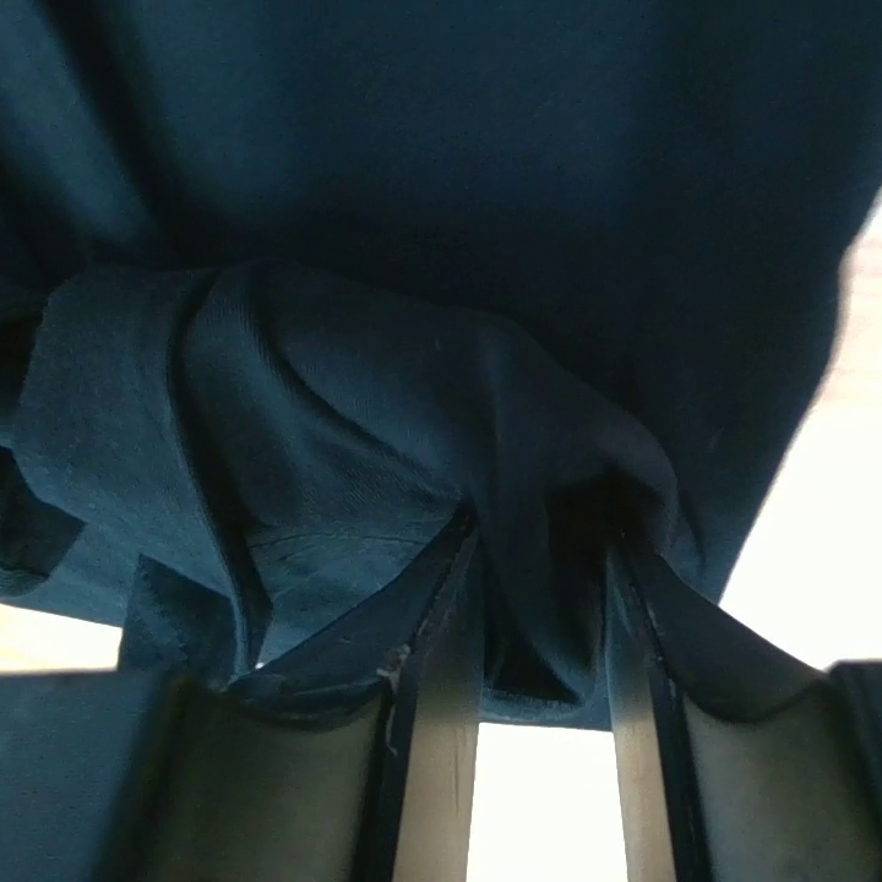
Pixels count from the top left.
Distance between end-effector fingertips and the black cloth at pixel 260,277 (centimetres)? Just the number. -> 6.8
